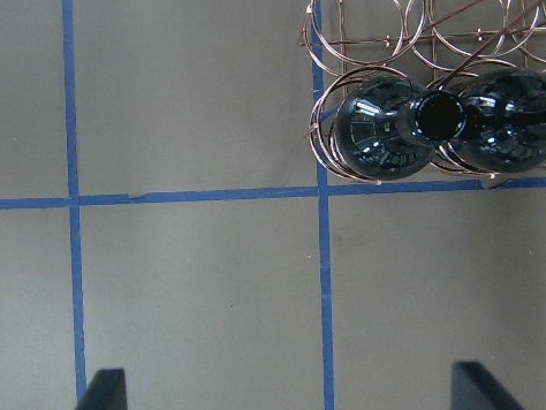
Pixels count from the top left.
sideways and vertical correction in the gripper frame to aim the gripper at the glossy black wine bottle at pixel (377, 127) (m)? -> right 0.071 meters, up 0.075 meters
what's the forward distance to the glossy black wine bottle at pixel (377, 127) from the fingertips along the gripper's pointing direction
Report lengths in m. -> 0.184 meters
